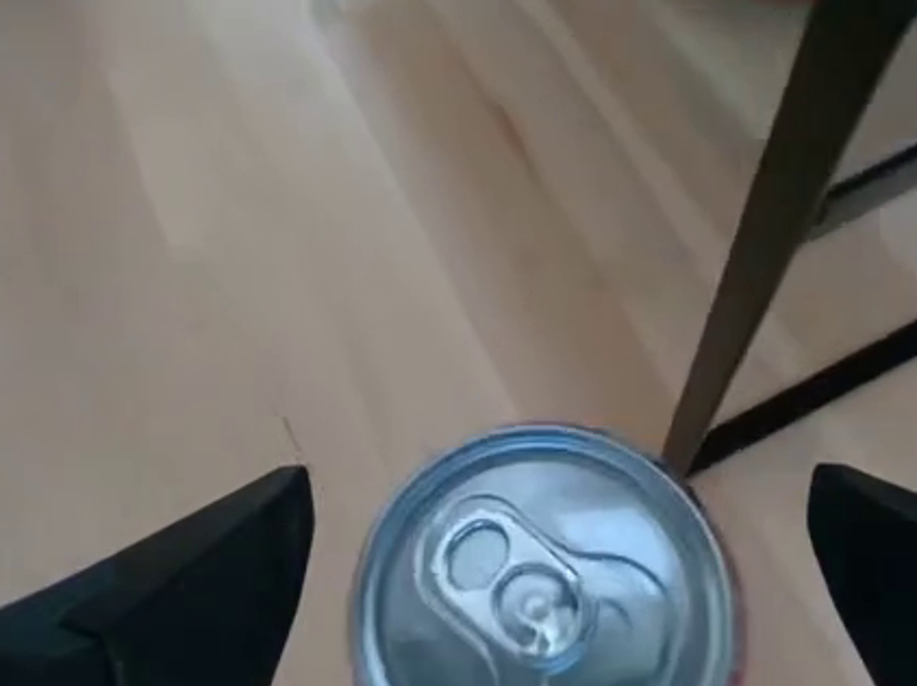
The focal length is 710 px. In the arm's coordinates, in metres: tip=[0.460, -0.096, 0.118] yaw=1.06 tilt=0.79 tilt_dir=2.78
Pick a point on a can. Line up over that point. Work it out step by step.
Can: pixel (548, 643)
Going straight down, the gripper lands at: (567, 513)
Gap right in the picture ~ -0.004 m
Gap up in the picture ~ -0.019 m
Picture right, in the arm's axes = (cos(yaw), sin(yaw)) = (cos(1.06), sin(1.06)) = (0.489, 0.872)
Picture up, in the arm's axes = (-sin(yaw), cos(yaw)) = (-0.872, 0.489)
Move = gap right * picture right + gap up * picture up = -0.004 * (0.489, 0.872) + (-0.019) * (-0.872, 0.489) = (0.015, -0.013) m
New position = tip + move = (0.460, -0.096) + (0.015, -0.013) = (0.475, -0.109) m
Distance to move = sqrt(0.015**2 + (-0.013)**2) = 0.01985 m
Already lined up (within 0.02 m)? 0.01985 < 0.02, so yes
